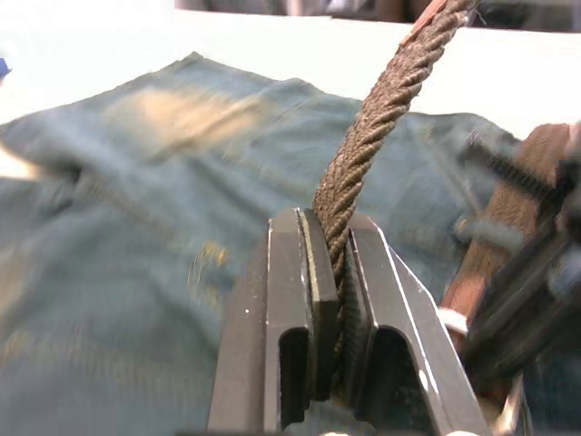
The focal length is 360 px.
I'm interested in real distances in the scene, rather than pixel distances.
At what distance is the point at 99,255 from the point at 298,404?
0.673 ft

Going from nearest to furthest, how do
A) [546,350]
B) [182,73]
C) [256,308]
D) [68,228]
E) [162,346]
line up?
[256,308] → [546,350] → [162,346] → [68,228] → [182,73]

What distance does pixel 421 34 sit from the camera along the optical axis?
0.244 feet

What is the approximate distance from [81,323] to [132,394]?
54 millimetres

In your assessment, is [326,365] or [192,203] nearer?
[326,365]

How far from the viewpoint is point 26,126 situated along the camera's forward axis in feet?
1.144

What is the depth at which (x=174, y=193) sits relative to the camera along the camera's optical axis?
26.7 cm

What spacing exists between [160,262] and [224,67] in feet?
1.128

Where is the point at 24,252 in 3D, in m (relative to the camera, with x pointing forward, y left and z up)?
(0.227, 0.170, -0.024)

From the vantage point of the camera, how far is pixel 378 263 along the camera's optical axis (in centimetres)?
6.7

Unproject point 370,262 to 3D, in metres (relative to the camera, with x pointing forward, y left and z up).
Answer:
(0.066, -0.015, -0.009)

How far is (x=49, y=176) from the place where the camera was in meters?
0.289

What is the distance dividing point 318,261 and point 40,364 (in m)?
0.179

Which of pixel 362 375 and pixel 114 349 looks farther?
pixel 114 349

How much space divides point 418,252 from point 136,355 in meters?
0.169

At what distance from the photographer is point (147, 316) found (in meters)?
0.193

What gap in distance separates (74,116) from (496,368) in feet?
1.378

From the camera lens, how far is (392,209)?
0.825ft

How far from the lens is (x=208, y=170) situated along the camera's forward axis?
29.2 cm

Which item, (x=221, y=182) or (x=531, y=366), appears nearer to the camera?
(x=531, y=366)

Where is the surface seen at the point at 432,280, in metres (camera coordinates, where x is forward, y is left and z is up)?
(0.199, -0.081, -0.037)

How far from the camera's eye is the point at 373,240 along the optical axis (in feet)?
0.233

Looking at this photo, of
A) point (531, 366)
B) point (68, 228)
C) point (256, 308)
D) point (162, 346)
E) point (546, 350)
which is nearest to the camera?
point (256, 308)
